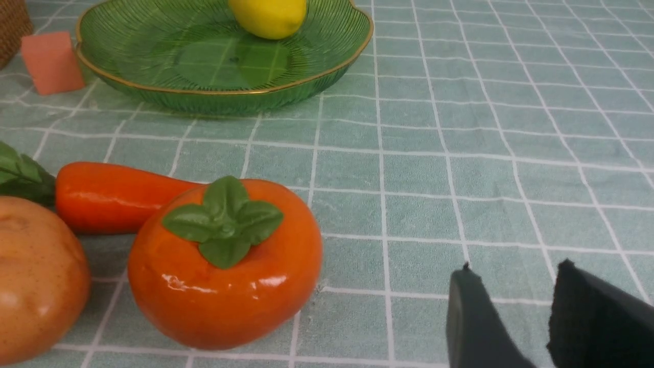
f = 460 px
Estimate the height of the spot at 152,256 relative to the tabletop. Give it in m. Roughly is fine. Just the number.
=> 0.06
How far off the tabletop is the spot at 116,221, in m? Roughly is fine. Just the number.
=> 0.02
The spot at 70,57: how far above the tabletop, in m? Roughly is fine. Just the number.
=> 0.03
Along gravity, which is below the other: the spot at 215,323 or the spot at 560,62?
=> spot at 560,62
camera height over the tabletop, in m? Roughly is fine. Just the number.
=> 0.22
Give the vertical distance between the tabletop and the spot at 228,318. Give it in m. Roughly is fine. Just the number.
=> 0.04
